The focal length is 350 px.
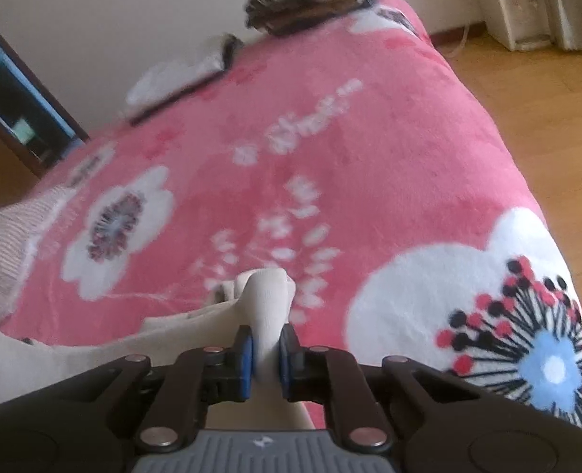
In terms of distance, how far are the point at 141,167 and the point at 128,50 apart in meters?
1.420

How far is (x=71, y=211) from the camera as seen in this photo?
0.637 meters

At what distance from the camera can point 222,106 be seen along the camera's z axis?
572 mm

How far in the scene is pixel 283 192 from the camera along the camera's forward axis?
0.325 m

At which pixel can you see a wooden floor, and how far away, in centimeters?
(542,98), 92.6 centimeters

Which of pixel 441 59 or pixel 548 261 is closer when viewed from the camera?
pixel 548 261

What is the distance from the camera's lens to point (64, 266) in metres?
0.485

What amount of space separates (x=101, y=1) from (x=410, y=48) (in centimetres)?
170.9

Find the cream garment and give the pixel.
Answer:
[65,350]

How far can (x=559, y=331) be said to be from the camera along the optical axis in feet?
0.490

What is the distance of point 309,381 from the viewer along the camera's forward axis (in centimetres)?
9.4

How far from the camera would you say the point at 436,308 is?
190 mm

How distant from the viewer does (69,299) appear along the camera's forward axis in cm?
41.6

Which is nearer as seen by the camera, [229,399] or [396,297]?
[229,399]

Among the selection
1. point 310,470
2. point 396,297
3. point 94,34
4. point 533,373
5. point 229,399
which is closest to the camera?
point 310,470

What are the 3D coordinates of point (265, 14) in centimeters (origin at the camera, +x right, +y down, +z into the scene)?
(-4.4, -46.6, 63.9)

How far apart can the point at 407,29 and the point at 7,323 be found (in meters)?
0.848

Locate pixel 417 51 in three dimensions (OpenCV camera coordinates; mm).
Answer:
(166, -239, 394)

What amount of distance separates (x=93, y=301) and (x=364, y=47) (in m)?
0.504
